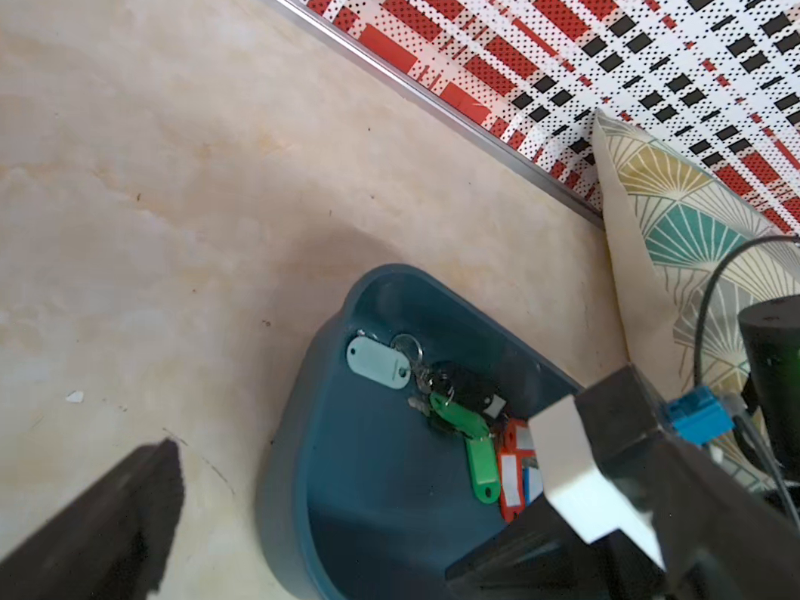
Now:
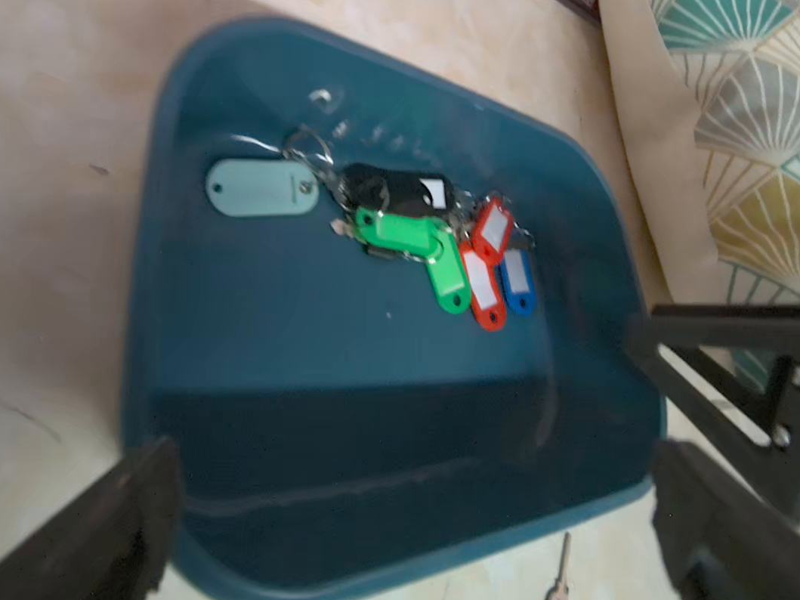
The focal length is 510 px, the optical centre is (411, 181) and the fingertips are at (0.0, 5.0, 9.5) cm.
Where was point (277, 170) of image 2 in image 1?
[389, 354]
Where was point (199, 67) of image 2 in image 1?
[363, 290]
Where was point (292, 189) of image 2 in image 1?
[394, 370]
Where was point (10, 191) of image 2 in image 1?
[222, 331]
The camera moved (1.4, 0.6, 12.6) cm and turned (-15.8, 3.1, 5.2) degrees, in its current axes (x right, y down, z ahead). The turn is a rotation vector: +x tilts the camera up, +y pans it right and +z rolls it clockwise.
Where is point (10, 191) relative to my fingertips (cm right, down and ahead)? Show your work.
In image 1: (222, 331)
Lens distortion: small
Without the rotation = (222, 331) rotated by (15.8, -3.1, -5.2) degrees = (207, 205)
Shift in x = 207 − 10 = 197 px
Pixels from centre = 207 − 411 = -204 px
Depth = (focal length × move right − pixels from centre × move ahead) ÷ shift = (510 × 1.4 − (-204) × 12.6) ÷ 197 = (714 − (-2570.4)) ÷ 197 = 3284.4 ÷ 197 = 16.7 cm
Right of the camera = (x − centre x) × depth ÷ focal length = (10 − 411) × 16.7 ÷ 510 = -13.1 cm
Down from the camera = (y − centre y) × depth ÷ focal length = (191 − 181) × 16.7 ÷ 510 = 0.3 cm
Offset = (right, down, depth) − fingertips = (-13.1, 0.3, 16.7) − (0.0, 5.0, 9.5) = (-13.1, -4.7, 7.2) cm
Between the fingers? no
